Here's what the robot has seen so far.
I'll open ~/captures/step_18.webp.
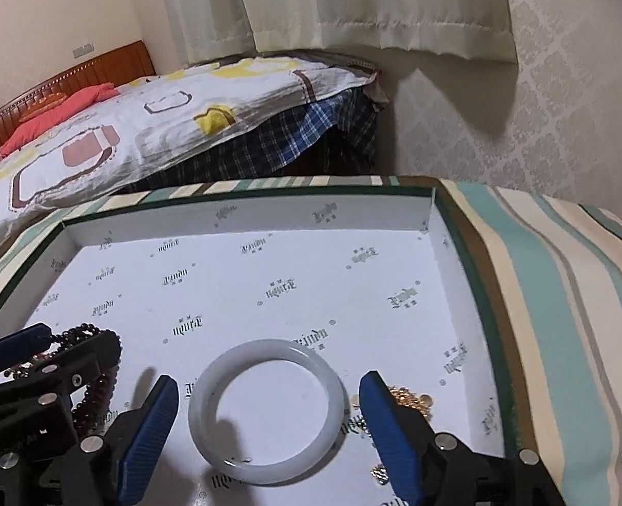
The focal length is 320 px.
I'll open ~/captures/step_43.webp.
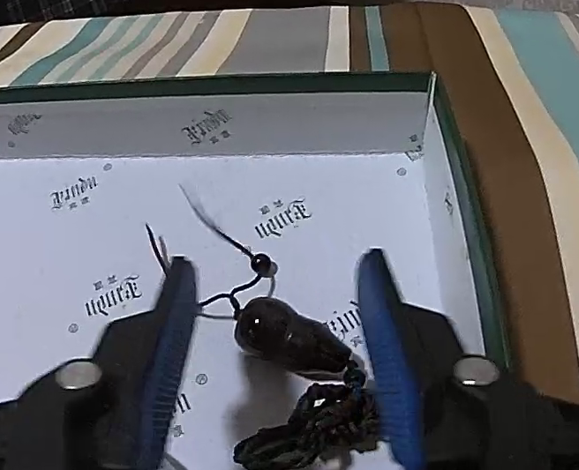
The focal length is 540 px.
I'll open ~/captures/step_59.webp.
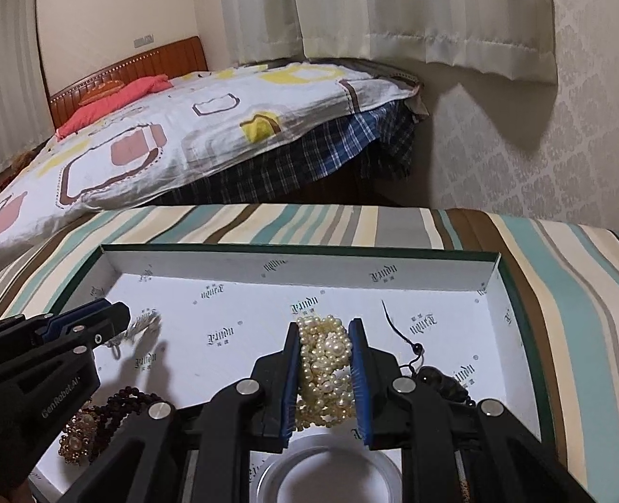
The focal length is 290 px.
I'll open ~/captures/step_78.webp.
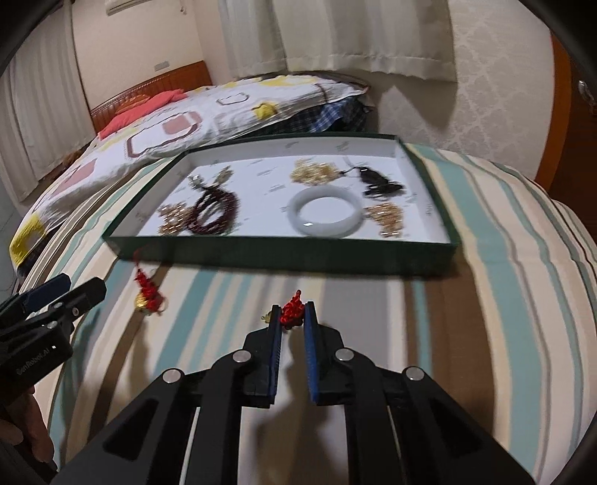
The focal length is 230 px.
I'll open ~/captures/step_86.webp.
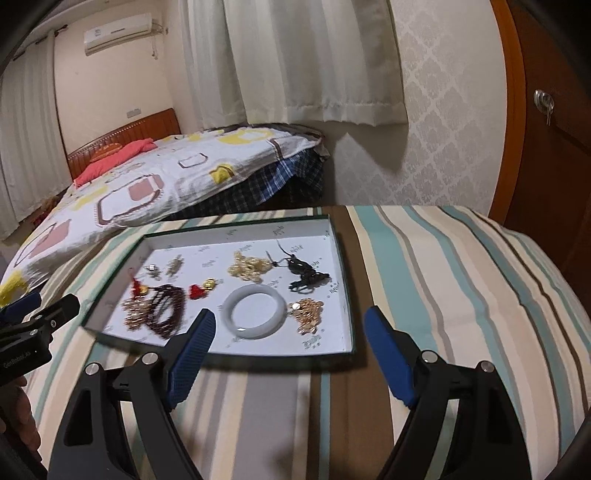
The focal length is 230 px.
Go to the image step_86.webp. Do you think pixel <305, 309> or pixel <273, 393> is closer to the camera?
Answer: pixel <273, 393>
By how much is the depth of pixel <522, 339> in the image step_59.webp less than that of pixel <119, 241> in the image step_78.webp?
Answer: 6.6 cm
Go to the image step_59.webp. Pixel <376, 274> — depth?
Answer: about 18.7 cm
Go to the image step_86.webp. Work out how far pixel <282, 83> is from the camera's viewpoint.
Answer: about 71.0 cm
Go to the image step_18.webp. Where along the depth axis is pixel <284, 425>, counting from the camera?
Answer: about 12.3 cm
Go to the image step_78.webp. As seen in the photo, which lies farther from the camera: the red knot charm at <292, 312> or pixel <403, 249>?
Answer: pixel <403, 249>
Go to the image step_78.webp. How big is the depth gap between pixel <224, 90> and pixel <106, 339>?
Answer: about 75.7 cm
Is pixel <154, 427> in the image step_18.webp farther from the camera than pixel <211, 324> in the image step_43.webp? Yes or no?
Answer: no
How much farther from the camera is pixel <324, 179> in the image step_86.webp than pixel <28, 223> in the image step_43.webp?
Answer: 84.7 cm
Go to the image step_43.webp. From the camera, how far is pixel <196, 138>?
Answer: about 18.8 cm
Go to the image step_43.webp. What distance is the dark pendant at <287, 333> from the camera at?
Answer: about 14.0 cm
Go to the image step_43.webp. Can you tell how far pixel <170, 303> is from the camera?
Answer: about 10.1 cm
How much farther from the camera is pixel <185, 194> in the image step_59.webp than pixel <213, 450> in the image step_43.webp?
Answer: 39.6 cm
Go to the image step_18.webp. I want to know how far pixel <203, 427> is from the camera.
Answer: about 11.6 cm
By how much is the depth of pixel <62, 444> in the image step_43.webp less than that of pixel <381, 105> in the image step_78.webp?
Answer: 66.7 cm
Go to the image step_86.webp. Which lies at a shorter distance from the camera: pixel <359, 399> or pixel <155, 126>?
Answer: pixel <359, 399>
